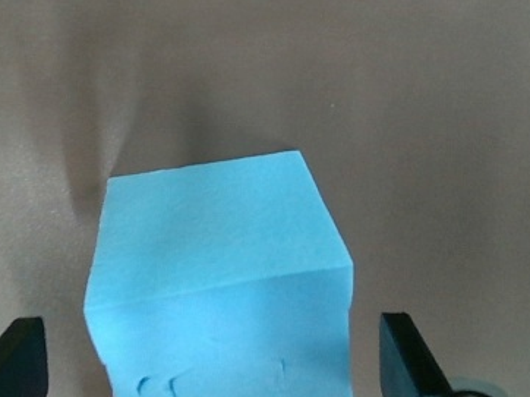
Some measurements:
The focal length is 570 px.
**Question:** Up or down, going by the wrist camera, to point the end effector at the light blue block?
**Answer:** Up.

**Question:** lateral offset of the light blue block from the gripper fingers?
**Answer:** 0.4 cm to the right.

